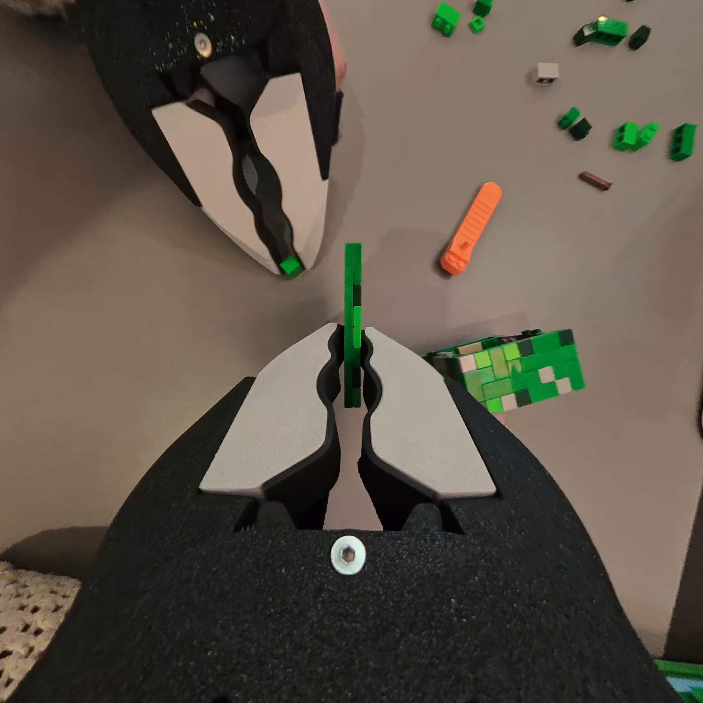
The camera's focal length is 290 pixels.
Q1. is pixel x=309, y=463 nearer to camera compared to pixel x=414, y=189
Return a boolean.
A1. true

Q2. Estimate the distance that separates pixel x=414, y=189 and pixel x=203, y=482. Measure in m.
A2. 0.218

Q3. Work out which of pixel x=203, y=482 and pixel x=602, y=317 is closer to the camera.
A3. pixel x=203, y=482

Q4. i need the depth for pixel x=80, y=85
Measure in m.
A4. 0.181

Q5. So is pixel x=362, y=237 further from the camera than 0.3 metres, would you say? Return a boolean.
A5. false

Q6. From where this photo was taken, how far away is pixel x=428, y=227? Measure in m.
A6. 0.210

